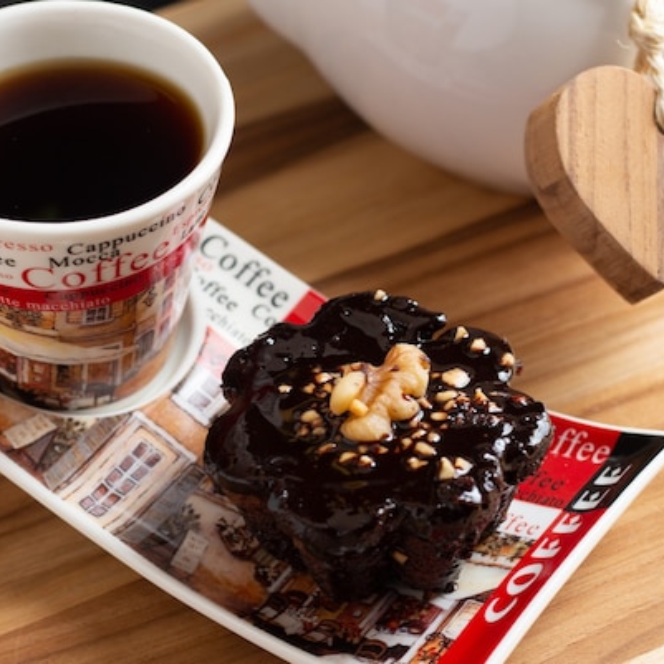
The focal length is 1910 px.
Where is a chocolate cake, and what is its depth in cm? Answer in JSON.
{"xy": [375, 444], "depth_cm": 42.5}
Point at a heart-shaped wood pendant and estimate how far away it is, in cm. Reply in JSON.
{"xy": [648, 173], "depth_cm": 46.7}
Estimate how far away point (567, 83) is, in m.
0.46
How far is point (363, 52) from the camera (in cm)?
49.4
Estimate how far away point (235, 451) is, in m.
0.43
